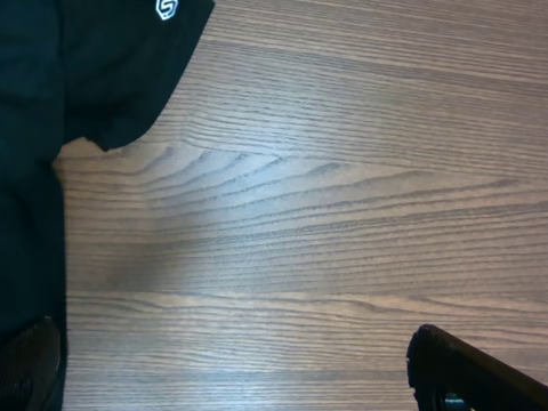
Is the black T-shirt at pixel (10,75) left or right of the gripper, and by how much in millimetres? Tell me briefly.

Just about 157 millimeters left.

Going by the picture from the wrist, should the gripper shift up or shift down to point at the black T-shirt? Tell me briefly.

Needs to go up.

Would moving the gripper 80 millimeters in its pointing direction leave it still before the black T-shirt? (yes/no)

yes

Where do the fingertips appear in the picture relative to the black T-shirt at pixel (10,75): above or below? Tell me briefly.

The fingertips appear below the black T-shirt at pixel (10,75) in the picture.

